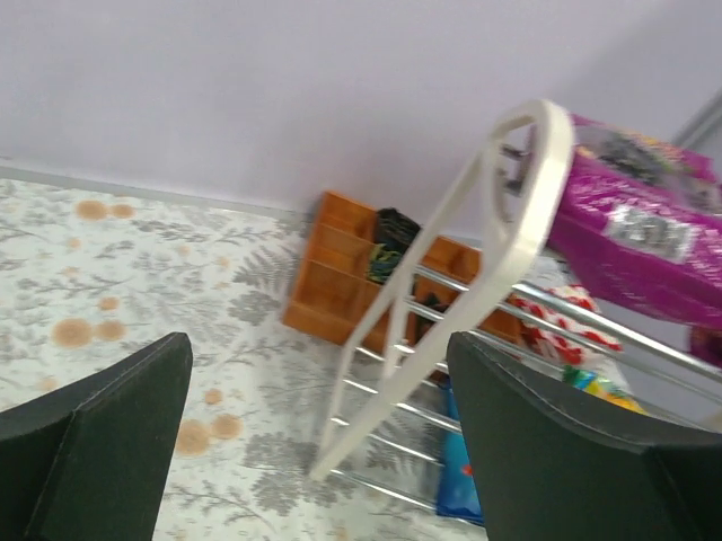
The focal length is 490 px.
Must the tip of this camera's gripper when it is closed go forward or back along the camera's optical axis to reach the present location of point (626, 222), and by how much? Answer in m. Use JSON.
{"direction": "forward", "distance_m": 0.141}

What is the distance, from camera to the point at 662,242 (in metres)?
0.289

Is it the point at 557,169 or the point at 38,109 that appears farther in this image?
the point at 38,109

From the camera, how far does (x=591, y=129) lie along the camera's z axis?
0.349m

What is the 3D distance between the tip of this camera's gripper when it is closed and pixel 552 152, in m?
0.209

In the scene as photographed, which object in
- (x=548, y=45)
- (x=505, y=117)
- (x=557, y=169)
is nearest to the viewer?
(x=557, y=169)

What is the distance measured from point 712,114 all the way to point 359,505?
83.4 centimetres

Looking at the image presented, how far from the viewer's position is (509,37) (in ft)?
2.197

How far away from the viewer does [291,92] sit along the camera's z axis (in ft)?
2.170

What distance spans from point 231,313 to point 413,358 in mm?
340

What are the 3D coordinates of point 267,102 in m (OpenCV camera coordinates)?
(-0.129, -0.233, 0.663)

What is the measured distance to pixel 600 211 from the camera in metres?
0.290

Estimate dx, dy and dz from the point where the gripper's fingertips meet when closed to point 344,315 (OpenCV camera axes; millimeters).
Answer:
(-12, 42, 533)

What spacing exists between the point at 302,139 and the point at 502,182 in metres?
0.421

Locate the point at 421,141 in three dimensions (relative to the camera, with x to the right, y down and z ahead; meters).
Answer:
(0.093, -0.203, 0.772)

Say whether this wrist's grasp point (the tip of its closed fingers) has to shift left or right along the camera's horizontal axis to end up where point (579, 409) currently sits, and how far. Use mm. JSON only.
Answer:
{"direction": "right", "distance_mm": 50}

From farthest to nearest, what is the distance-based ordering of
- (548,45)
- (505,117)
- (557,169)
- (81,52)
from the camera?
(548,45) → (81,52) → (505,117) → (557,169)

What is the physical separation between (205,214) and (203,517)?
432mm

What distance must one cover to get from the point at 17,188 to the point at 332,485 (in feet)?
1.849

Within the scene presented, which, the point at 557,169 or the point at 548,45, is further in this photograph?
the point at 548,45

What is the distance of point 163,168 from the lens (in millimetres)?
706

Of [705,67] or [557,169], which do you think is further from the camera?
[705,67]

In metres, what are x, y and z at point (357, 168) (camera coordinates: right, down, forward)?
(-0.008, -0.165, 0.786)

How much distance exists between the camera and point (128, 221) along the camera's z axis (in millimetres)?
661

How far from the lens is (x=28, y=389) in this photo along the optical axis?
47.0 centimetres

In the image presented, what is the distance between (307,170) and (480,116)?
0.279 metres

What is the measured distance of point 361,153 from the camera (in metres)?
0.765
